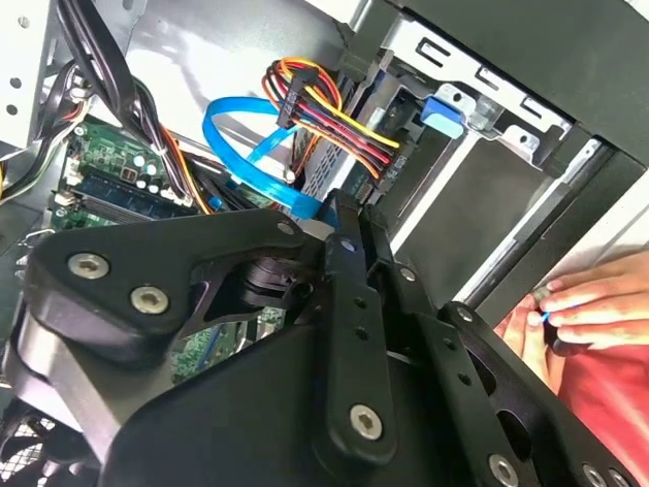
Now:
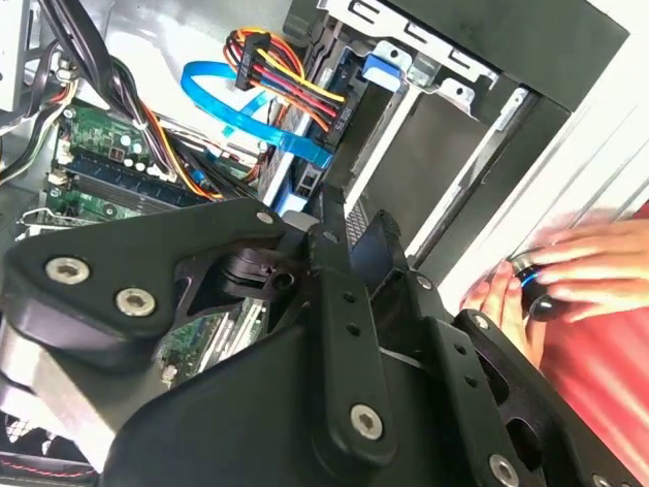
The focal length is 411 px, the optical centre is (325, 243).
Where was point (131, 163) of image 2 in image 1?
[144, 185]
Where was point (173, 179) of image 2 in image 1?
[189, 203]
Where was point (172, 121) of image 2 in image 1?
[191, 142]
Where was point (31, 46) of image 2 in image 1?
[48, 64]
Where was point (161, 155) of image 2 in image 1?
[178, 180]
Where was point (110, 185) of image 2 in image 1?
[121, 208]
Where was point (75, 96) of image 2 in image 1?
[88, 113]
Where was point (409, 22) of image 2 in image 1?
[481, 66]
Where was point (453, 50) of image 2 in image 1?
[526, 97]
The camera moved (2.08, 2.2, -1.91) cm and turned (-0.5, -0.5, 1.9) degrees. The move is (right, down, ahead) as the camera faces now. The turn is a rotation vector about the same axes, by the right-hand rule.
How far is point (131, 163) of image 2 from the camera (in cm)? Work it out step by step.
Same point in image 1: (144, 185)
Lens distortion: small
With the camera's turn undone = (144, 185) rotated by (0.5, 0.5, -1.9) degrees = (146, 188)
Parallax in y = 188 − 163 = 25 px
Pixels from centre = 188 − 243 = -55 px
Depth = (focal length × move down − pixels from centre × move ahead) ÷ parallax = (411 × 2.2 − (-55) × (-1.91)) ÷ 25 = (904.2 − 105.05) ÷ 25 = 799.15 ÷ 25 = 32.0 cm
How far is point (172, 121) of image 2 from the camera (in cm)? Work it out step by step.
Same point in image 1: (191, 142)
Lens distortion: small
With the camera's turn undone = (191, 142) rotated by (0.5, 0.5, -1.9) degrees = (191, 143)
Parallax in y = 143 − 121 = 22 px
Pixels from centre = 143 − 243 = -100 px
Depth = (focal length × move down − pixels from centre × move ahead) ÷ parallax = (411 × 2.2 − (-100) × (-1.91)) ÷ 22 = (904.2 − 191) ÷ 22 = 713.2 ÷ 22 = 32.4 cm
